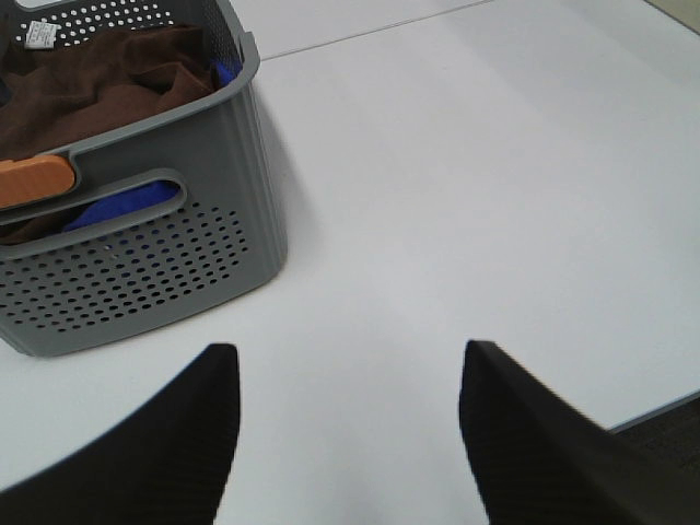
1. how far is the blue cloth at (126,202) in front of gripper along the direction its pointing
Estimated 22.7 cm.
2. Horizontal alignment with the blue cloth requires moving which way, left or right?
Hmm, left.
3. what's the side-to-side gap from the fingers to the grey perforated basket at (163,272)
About 12.8 cm to the left, I think.
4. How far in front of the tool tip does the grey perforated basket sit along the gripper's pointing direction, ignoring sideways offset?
25.4 cm from the fingertips.
